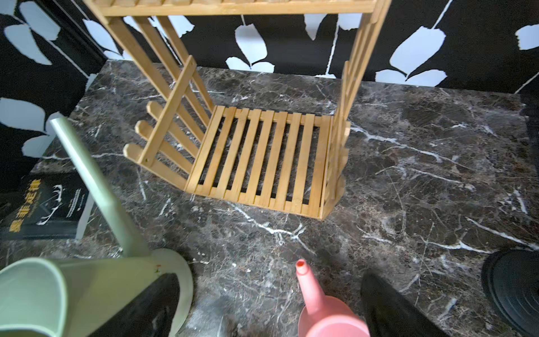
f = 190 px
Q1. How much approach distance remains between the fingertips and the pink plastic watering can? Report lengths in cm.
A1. 5.7 centimeters.

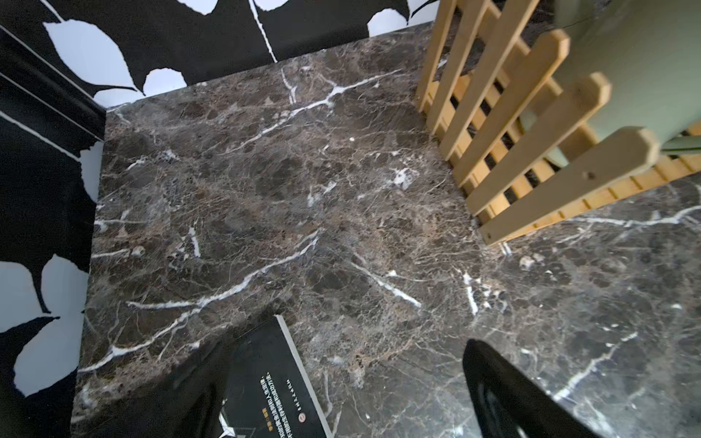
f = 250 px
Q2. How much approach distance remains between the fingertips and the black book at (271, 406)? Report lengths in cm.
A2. 6.1 centimeters.

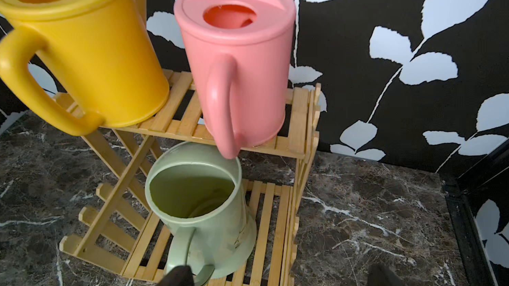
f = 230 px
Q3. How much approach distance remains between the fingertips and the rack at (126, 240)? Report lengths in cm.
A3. 22.9 centimeters.

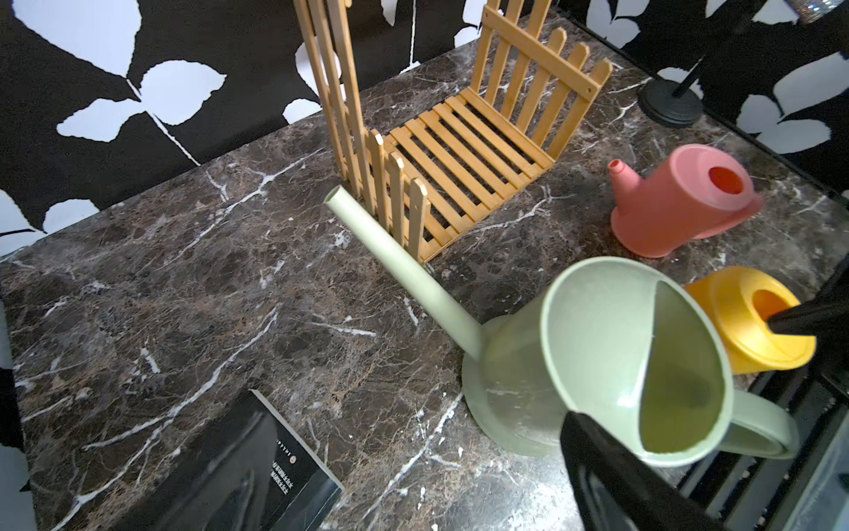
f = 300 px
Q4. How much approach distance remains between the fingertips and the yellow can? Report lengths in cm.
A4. 17.6 centimeters.

